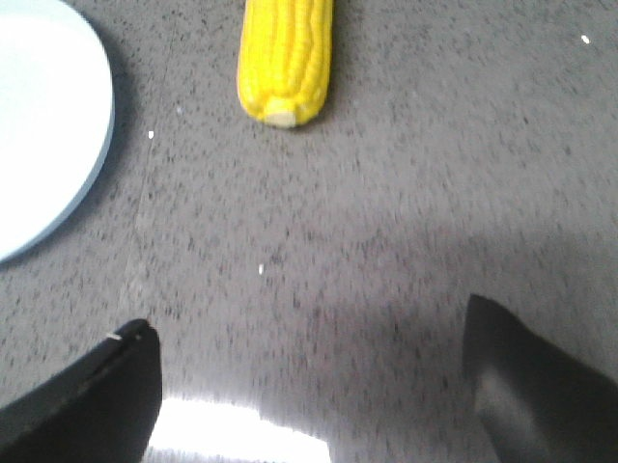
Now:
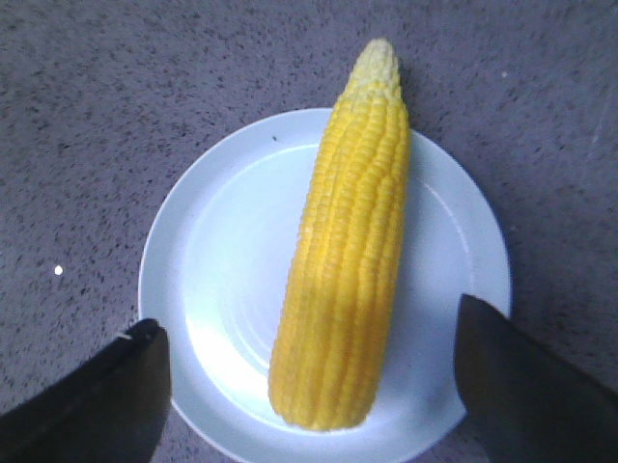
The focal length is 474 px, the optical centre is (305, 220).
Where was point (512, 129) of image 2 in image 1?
out of view
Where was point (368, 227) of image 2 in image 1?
out of view
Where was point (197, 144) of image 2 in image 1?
out of view
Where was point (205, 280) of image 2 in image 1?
out of view
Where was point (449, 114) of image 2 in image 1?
out of view
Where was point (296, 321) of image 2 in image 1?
out of view
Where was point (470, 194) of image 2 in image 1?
[79, 23]
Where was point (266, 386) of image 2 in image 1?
out of view
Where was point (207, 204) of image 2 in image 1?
out of view
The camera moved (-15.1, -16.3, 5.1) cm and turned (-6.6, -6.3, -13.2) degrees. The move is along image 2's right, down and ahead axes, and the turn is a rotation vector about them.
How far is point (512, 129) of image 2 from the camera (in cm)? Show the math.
In image 1: out of view, so can't triangulate
Depth ≈ 25.5 cm
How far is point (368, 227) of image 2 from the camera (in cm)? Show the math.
In image 1: out of view, so can't triangulate
Depth ≈ 20.3 cm
